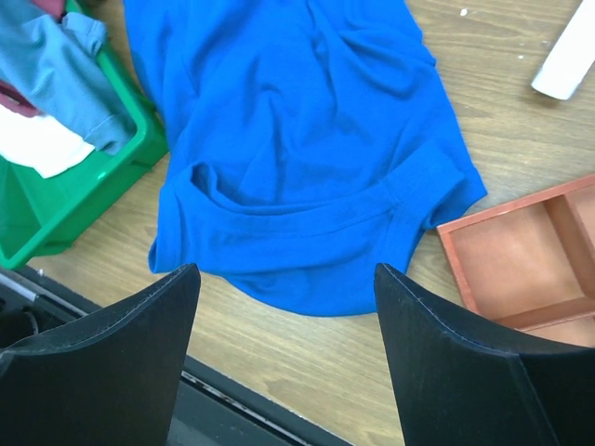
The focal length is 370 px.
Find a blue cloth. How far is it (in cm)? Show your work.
Position in the image: (319, 152)
Edges: (171, 157), (469, 157)
Apparent span = 469 - 171 = 298 px
True span ~ 28.9 cm
Distance from the camera = focal length * true span / apparent span = 370 * 28.9 / 298 = 35.9 cm
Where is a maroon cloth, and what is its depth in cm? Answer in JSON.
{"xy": [19, 106], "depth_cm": 43.3}
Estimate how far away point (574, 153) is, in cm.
29.2
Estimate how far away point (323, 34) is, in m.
0.331
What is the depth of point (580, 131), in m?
0.292
